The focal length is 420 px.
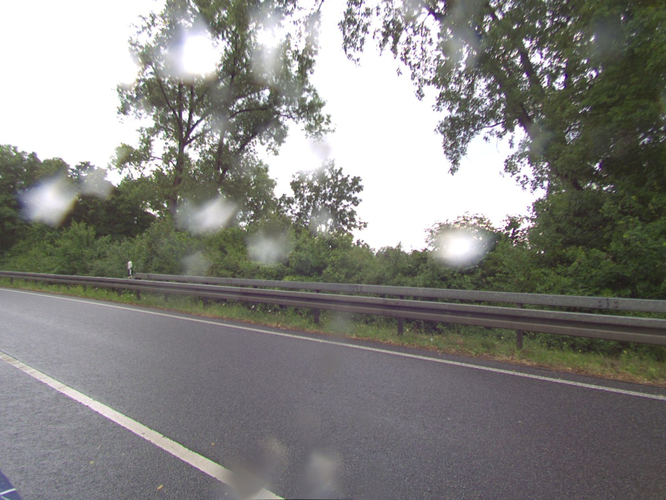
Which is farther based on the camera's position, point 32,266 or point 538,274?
point 32,266

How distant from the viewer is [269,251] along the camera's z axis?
41.9 feet

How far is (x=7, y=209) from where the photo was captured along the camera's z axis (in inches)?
1158

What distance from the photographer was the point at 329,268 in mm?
11860

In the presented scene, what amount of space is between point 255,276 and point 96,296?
6.29 meters

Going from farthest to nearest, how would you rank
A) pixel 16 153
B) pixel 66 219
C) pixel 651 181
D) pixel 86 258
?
1. pixel 16 153
2. pixel 66 219
3. pixel 86 258
4. pixel 651 181

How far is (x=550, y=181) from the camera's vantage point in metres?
15.6

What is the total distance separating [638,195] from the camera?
7.49 m

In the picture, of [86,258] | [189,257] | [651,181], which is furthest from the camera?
[86,258]

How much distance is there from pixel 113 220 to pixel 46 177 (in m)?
5.17

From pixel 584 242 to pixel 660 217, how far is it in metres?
1.44

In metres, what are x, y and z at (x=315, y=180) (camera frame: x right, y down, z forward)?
(-1.85, -6.86, 42.16)

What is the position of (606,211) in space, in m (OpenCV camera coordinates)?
(5.73, -0.78, 9.19)

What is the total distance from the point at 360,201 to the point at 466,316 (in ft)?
105

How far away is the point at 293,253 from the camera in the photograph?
519 inches

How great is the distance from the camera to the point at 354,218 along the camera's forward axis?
35659 mm

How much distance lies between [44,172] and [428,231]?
104ft

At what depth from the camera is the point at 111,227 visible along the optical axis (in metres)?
29.8

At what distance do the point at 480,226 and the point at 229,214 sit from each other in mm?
21799

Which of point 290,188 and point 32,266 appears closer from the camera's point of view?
point 32,266

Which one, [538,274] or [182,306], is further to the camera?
[182,306]

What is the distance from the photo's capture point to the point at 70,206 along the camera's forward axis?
2859 cm

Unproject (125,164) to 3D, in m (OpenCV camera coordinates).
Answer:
(-15.19, -6.09, 29.32)
